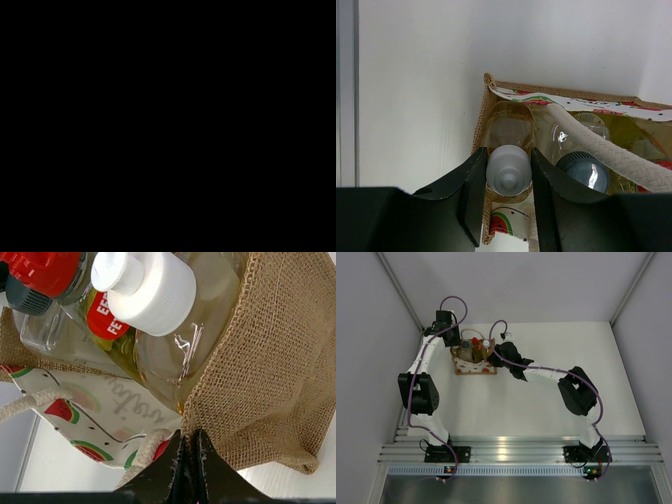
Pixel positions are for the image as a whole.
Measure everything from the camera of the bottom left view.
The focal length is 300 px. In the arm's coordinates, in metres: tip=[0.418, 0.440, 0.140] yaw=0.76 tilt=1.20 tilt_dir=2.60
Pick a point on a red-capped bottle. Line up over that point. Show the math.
Red-capped bottle: pixel (36, 254)
Spot straight below the gripper: (278, 448)
Gap right in the image ≈ -0.021 m
Gap up in the image ≈ 0.065 m
Image right, in the arm's axes = (cos(yaw), sin(yaw)) = (cos(0.76), sin(0.76)) = (0.725, 0.689)
Image up, in the arm's axes = (-sin(yaw), cos(yaw)) = (-0.689, 0.725)
Move = gap right × image right + gap up × image up = -0.021 × (0.725, 0.689) + 0.065 × (-0.689, 0.725) = (-0.060, 0.033) m
Target = tip + move = (0.418, 0.440) + (-0.060, 0.033) = (0.358, 0.473) m
Distance to move = √((-0.060)² + 0.033²) = 0.068 m
Lined up already (within 0.02 m)? 0.068 ≥ 0.02, so no
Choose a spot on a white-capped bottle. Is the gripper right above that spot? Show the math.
White-capped bottle: pixel (147, 282)
Spot straight below the gripper: (278, 448)
Gap right in the image ≈ 0.026 m (measured parallel to the ground, though from here the point appears left of the landing spot)
Gap up in the image ≈ 0.042 m
Image right, in the arm's axes = (cos(yaw), sin(yaw)) = (cos(0.76), sin(0.76)) = (0.725, 0.689)
Image up, in the arm's axes = (-sin(yaw), cos(yaw)) = (-0.689, 0.725)
Move = gap right × image right + gap up × image up = 0.026 × (0.725, 0.689) + 0.042 × (-0.689, 0.725) = (-0.010, 0.048) m
Target = tip + move = (0.418, 0.440) + (-0.010, 0.048) = (0.408, 0.488) m
Distance to move = √((-0.010)² + 0.048²) = 0.049 m
Lined up (within 0.02 m)? 0.049 ≥ 0.02, so no
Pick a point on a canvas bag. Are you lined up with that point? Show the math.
Canvas bag: pixel (291, 346)
Spot straight below the gripper: (278, 448)
Gap right in the image ≈ 0.049 m
Gap up in the image ≈ 0.040 m
Image right, in the arm's axes = (cos(yaw), sin(yaw)) = (cos(0.76), sin(0.76)) = (0.725, 0.689)
Image up, in the arm's axes = (-sin(yaw), cos(yaw)) = (-0.689, 0.725)
Move = gap right × image right + gap up × image up = 0.049 × (0.725, 0.689) + 0.040 × (-0.689, 0.725) = (0.008, 0.063) m
Target = tip + move = (0.418, 0.440) + (0.008, 0.063) = (0.426, 0.503) m
Distance to move = √(0.008² + 0.063²) = 0.064 m
Lined up (within 0.02 m)? 0.064 ≥ 0.02, so no
